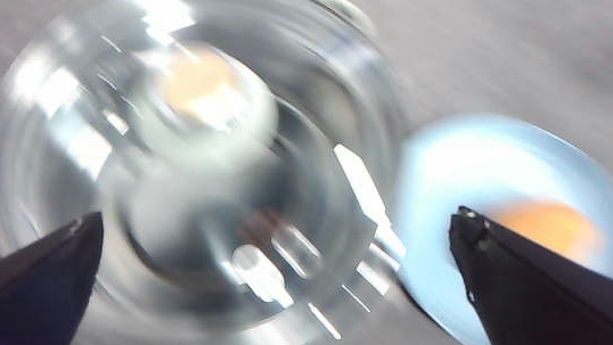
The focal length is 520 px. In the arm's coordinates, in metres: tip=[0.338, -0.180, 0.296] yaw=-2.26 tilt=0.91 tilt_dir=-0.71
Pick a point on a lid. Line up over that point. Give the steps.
Lid: at (193, 156)
Spot straight below the gripper: (274, 331)
Error right in the picture ~ -0.042 m
Error up in the picture ~ 0.078 m
Picture right, in the arm's axes = (cos(yaw), sin(yaw)) = (cos(-2.26), sin(-2.26)) = (-0.636, -0.772)
Picture up, in the arm's axes = (-sin(yaw), cos(yaw)) = (0.772, -0.636)
Move = error right * picture right + error up * picture up = -0.042 * (-0.636, -0.772) + 0.078 * (0.772, -0.636) = (0.087, -0.017) m
Goal = tip + move = (0.338, -0.180) + (0.087, -0.017) = (0.425, -0.197) m
Distance to move = sqrt(0.087**2 + (-0.017)**2) = 0.089 m
Lined up already (within 0.02 m)? 0.089 >= 0.02, so no
